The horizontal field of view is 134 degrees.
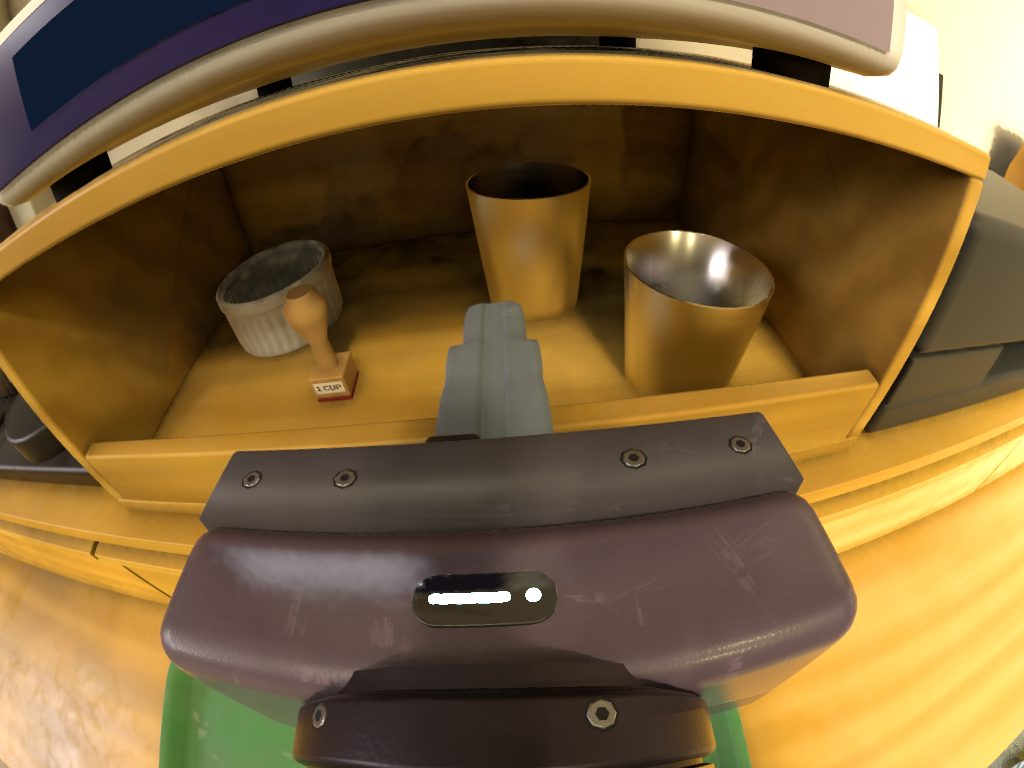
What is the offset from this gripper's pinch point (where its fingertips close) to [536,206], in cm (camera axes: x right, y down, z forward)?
(1.9, -7.1, 5.3)

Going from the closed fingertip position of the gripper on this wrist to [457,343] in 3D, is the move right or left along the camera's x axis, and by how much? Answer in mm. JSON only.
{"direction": "left", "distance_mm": 28}

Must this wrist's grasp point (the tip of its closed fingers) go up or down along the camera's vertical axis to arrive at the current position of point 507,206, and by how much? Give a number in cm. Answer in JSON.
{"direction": "up", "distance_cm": 7.2}

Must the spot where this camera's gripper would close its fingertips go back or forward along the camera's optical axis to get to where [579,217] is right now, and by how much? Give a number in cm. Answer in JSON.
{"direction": "forward", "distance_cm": 7.2}

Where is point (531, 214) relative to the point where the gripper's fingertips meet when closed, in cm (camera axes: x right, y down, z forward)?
(1.6, -6.8, 5.7)

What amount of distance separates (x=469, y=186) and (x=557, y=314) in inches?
3.86

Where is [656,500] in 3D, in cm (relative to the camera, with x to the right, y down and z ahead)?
(2.3, 1.8, 6.4)

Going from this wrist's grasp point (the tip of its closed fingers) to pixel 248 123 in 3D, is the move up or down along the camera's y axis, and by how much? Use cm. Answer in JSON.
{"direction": "up", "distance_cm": 3.9}

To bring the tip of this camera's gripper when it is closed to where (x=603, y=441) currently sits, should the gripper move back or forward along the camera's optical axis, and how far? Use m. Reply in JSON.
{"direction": "back", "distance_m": 0.087}

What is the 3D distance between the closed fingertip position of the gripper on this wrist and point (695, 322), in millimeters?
82

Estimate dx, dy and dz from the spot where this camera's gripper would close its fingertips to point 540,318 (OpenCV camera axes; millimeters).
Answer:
(24, -20, 113)

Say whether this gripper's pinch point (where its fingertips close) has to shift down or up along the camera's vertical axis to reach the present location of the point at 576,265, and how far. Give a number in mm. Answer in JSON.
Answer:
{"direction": "up", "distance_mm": 51}

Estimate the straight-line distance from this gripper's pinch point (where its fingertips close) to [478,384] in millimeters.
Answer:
53

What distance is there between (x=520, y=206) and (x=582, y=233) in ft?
0.161

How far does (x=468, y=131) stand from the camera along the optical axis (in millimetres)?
315

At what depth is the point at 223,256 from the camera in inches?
12.47

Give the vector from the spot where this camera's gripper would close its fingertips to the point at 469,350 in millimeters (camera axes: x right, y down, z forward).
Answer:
(-7, 12, -34)

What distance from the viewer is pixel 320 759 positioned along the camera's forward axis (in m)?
0.032

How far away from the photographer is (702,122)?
0.294 m

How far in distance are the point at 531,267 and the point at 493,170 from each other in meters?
0.077
